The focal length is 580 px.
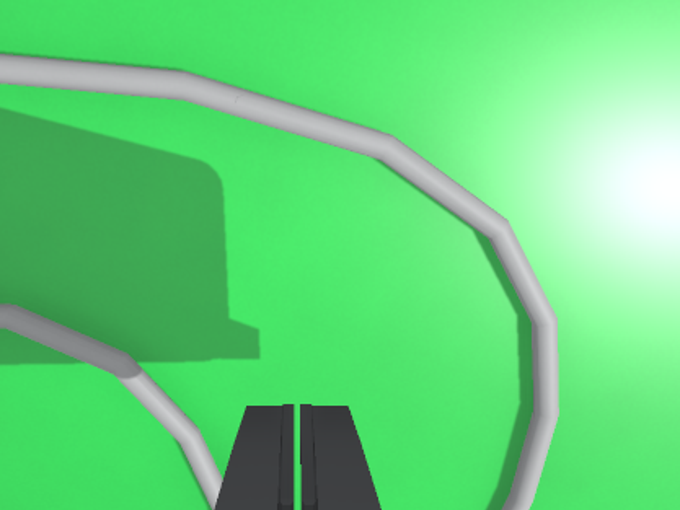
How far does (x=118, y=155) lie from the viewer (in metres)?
0.108

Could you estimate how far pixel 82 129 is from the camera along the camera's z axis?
10.6 cm

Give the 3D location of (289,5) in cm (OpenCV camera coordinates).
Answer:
(-0.9, -4.5, 10.3)

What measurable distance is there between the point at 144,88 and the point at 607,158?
89 millimetres

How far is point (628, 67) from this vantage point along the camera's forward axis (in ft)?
0.368

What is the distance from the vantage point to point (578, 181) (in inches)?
4.65

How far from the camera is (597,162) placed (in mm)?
117

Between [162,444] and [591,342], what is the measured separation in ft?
0.320

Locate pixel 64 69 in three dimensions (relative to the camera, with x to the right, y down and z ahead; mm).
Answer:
(-48, -33, 98)

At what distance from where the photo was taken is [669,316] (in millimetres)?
129

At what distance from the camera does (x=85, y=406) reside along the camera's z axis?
0.124 meters

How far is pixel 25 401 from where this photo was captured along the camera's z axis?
4.82 inches

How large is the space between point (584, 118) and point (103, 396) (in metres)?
0.114

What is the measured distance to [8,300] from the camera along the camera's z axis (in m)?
0.115

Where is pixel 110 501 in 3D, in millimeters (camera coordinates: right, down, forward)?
(-54, 58, 132)
